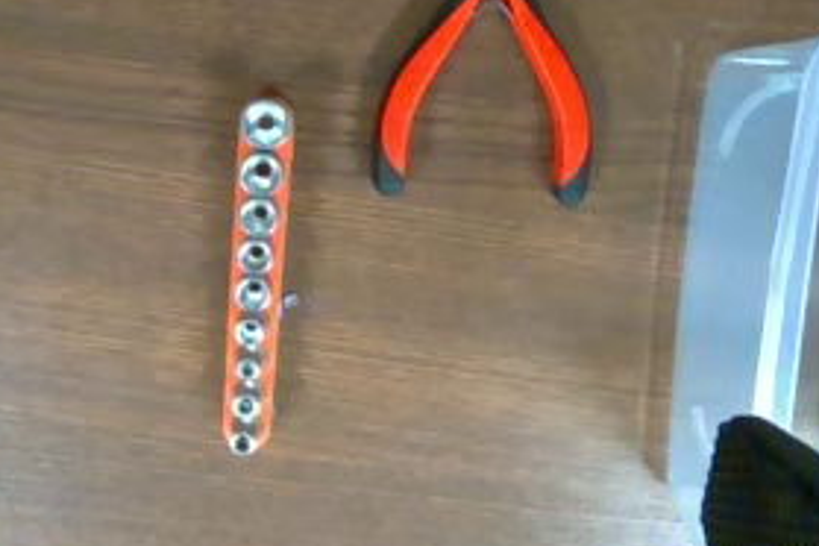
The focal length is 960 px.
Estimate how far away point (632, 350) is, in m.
0.337
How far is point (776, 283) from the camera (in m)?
0.240
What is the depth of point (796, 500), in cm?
7.7
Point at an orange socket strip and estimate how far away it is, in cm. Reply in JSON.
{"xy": [262, 186], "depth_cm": 31.4}
